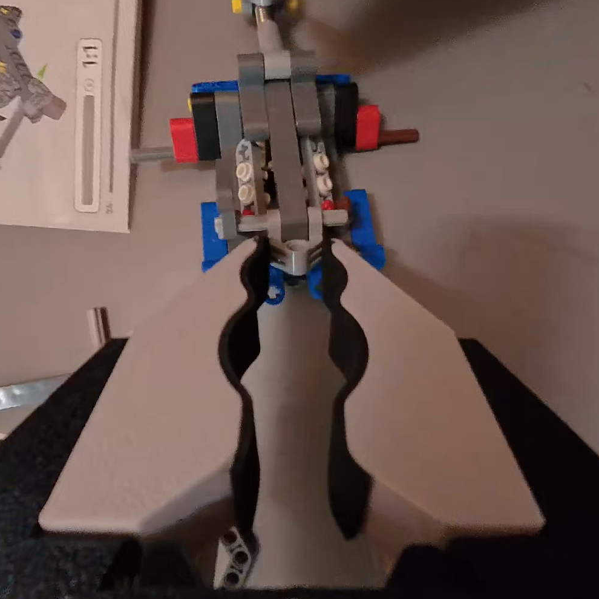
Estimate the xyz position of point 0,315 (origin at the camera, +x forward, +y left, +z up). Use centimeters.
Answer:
(18.8, 11.6, -0.6)

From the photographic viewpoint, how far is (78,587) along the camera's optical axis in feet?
0.187

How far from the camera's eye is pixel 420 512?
0.215 feet

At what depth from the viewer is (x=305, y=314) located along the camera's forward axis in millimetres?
183

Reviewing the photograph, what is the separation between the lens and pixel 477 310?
17.9 centimetres

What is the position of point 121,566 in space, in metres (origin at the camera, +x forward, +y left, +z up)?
(0.061, 0.022, -0.033)

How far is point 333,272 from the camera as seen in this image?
4.82 inches

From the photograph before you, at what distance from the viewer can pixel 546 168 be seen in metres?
0.179

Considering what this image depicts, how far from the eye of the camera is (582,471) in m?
0.072

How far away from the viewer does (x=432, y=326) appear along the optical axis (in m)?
0.100

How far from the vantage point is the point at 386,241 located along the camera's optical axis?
0.597 ft
